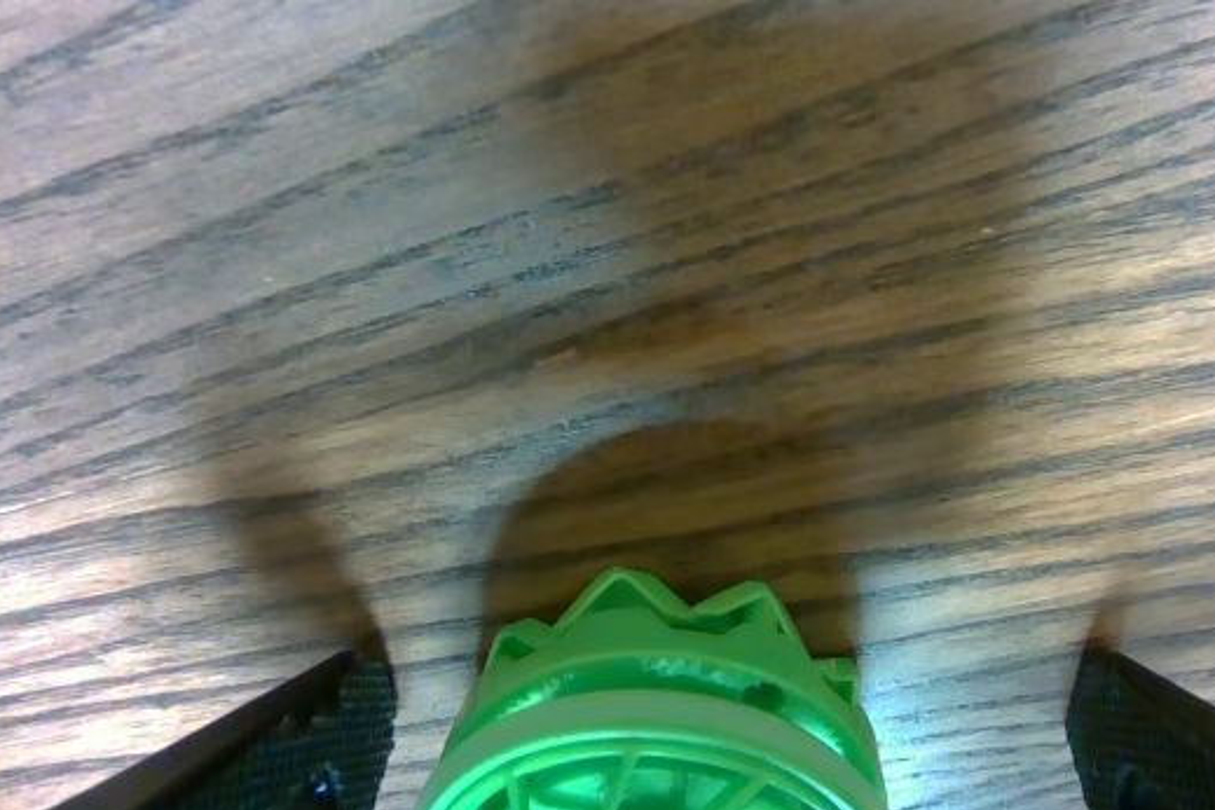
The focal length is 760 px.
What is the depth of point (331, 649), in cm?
9.4
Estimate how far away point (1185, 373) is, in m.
0.079
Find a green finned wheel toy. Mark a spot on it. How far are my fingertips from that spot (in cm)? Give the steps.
Where the fingertips would meet: pixel (717, 697), depth ≈ 9.5 cm
Green finned wheel toy: pixel (661, 726), depth ≈ 6.8 cm
Forward = object depth − fingertip depth = 6.8 − 9.5 = -2.7 cm
Right of the fingertips ≈ -0.5 cm
Down from the fingertips ≈ -0.7 cm
Straight-line distance = √(forward² + right² + down²) = √((-2.7)² + (-0.5)² + (-0.7)²) = 2.8 cm
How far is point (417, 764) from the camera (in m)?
0.102
